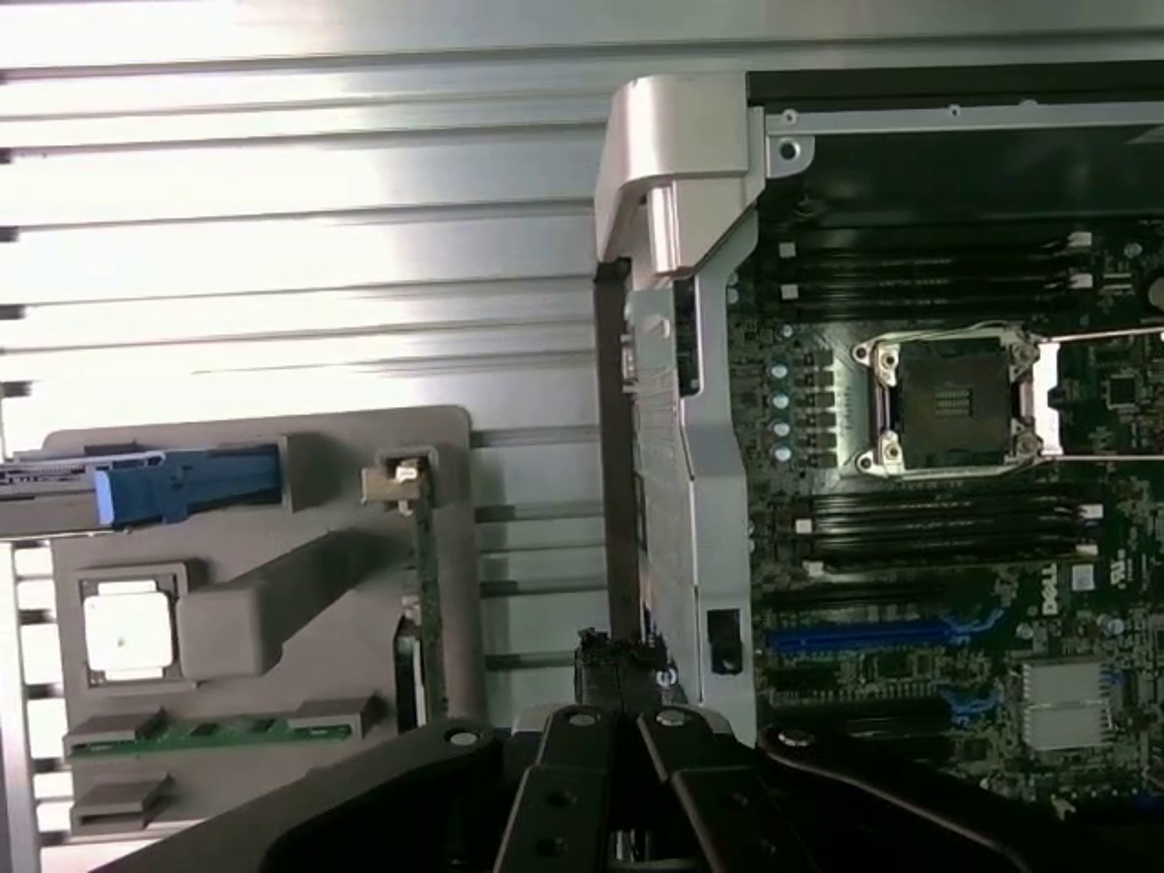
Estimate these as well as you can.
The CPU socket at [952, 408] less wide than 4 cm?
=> No.
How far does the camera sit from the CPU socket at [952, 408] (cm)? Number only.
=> 36.3
